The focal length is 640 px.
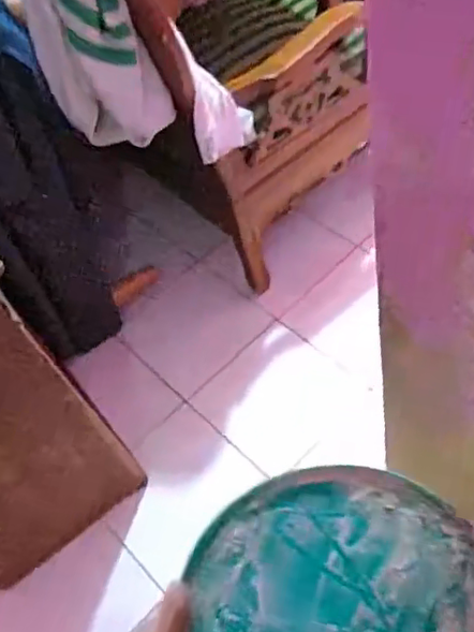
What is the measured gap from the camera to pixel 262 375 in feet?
5.023

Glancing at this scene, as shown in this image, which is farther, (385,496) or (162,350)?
(162,350)

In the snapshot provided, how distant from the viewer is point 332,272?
4.905 ft

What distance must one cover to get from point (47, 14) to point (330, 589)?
0.964 m

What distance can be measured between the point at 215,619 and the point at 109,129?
974 mm

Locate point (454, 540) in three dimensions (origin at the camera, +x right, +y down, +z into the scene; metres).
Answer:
(0.104, 0.107, 0.302)

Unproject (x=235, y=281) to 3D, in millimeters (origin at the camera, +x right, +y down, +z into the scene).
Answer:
(-3, -81, 1523)

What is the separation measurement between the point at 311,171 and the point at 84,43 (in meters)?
0.571

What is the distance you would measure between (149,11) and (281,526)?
0.925 m

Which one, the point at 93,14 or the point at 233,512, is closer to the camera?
the point at 233,512

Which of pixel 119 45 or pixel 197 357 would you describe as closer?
pixel 119 45

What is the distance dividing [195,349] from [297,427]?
0.306 metres

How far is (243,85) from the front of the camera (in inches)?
49.24

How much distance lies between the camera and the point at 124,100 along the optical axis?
1.105 meters

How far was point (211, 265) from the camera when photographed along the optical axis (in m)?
1.526

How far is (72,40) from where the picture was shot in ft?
3.303

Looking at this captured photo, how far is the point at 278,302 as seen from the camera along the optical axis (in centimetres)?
152.8

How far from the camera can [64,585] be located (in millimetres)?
1351

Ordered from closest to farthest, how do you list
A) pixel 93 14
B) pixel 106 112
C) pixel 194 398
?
pixel 93 14 → pixel 106 112 → pixel 194 398

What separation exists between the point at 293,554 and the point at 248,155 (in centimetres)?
111.8

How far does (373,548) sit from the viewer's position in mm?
307

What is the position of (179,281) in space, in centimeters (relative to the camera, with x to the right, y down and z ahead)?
(-13.4, -8.0, 152.9)

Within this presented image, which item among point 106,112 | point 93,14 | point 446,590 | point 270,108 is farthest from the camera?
point 270,108
